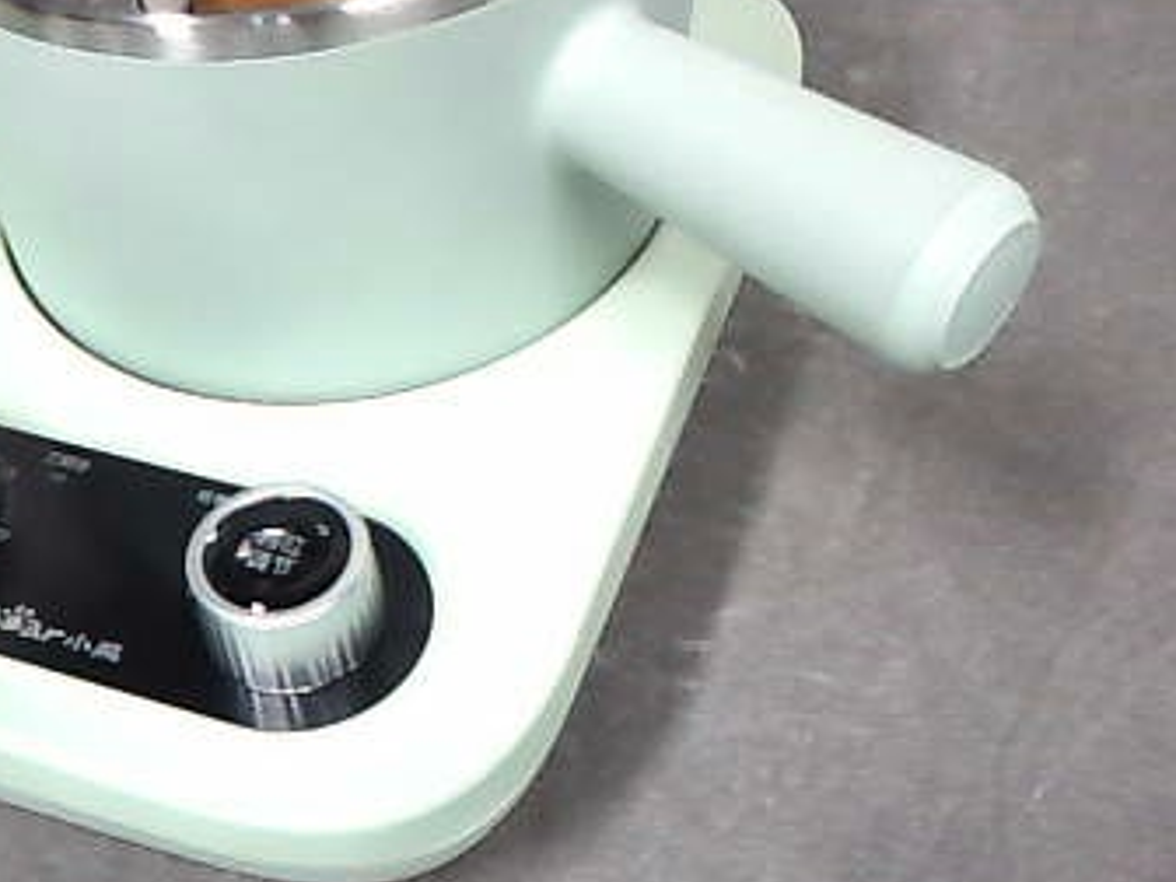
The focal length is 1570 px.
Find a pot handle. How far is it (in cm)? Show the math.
Position in the image: (855, 215)
Edge pixels: (555, 71), (1018, 303)
Span in pixels = √((1018 - 555)² + (303 - 71)²) = 518 px
Actual span ≈ 8.7 cm
Depth = focal length × actual span / span in pixels = 1570 × 8.7 / 518 = 26.4 cm
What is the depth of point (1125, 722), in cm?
32.2
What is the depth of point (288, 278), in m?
0.294
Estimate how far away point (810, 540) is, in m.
0.357
